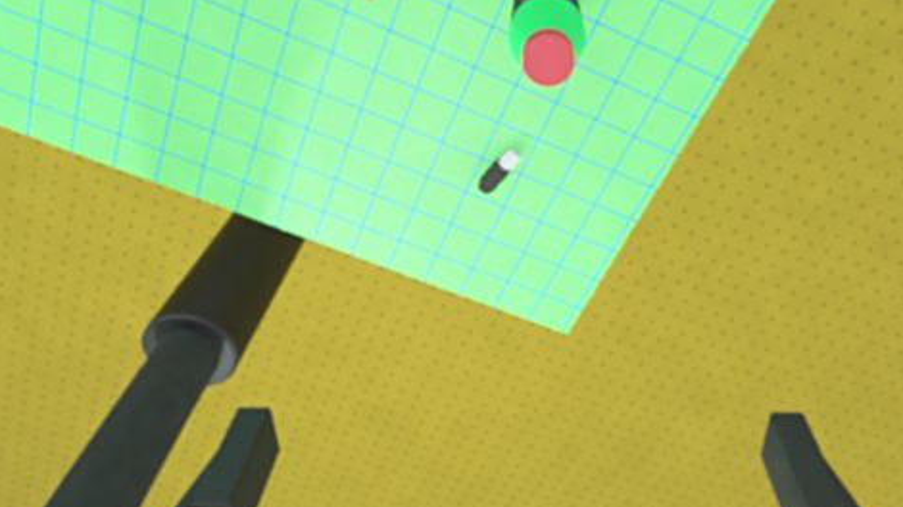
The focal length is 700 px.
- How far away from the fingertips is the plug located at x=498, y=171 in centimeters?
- ~42.8 centimetres
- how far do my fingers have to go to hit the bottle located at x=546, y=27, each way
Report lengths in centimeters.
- 1.3 centimetres right / 0.6 centimetres up / 29.1 centimetres forward
